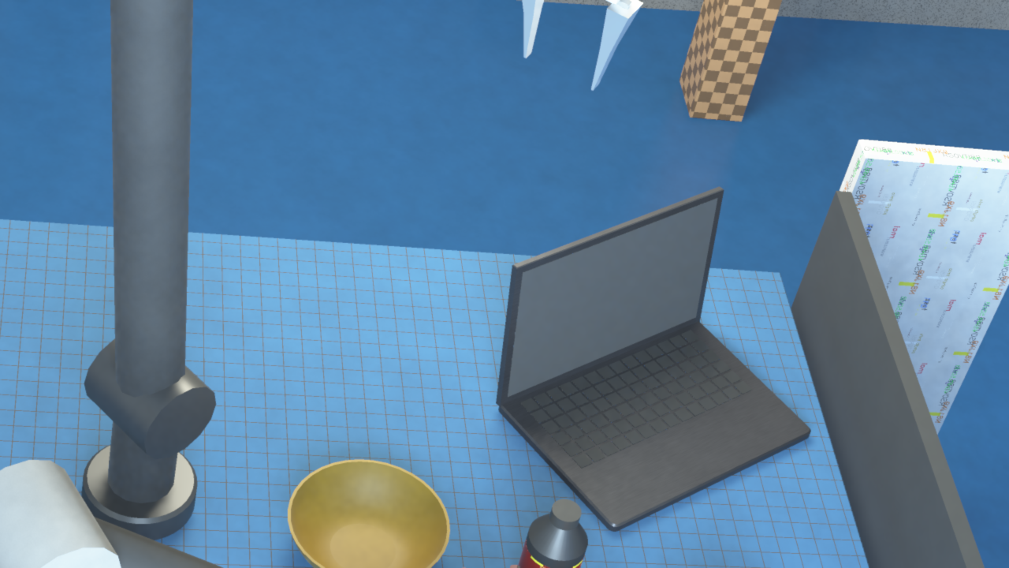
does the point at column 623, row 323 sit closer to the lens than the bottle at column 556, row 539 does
No
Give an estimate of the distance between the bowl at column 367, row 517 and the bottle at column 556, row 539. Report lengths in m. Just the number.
0.2
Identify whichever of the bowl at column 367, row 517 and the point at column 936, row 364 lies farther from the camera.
point at column 936, row 364
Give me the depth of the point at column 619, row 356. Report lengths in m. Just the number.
2.5
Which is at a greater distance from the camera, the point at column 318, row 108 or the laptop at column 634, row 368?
point at column 318, row 108
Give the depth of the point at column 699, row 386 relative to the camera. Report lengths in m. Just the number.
2.4
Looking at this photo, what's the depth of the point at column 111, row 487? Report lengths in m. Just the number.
2.1
